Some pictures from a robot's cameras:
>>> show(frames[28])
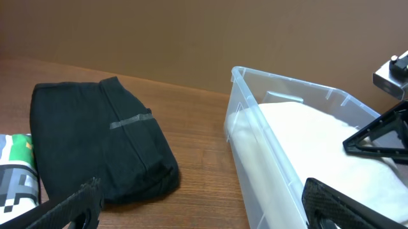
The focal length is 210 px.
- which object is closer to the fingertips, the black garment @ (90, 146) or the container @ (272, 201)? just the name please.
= container
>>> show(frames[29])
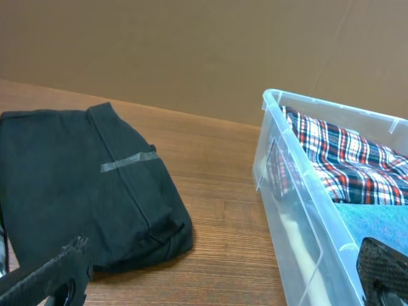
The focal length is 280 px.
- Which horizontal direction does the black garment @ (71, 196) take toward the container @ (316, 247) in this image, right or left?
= right
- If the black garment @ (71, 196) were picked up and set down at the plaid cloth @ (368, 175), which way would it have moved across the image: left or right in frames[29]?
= right
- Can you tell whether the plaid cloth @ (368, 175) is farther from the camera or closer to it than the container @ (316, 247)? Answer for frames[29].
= farther
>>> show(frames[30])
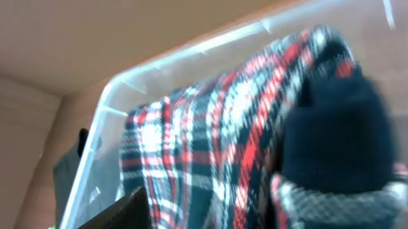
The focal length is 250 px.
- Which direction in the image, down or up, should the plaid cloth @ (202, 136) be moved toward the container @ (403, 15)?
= up
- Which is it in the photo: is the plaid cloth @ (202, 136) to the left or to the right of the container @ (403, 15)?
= left
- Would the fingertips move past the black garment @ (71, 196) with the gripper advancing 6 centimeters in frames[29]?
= No.
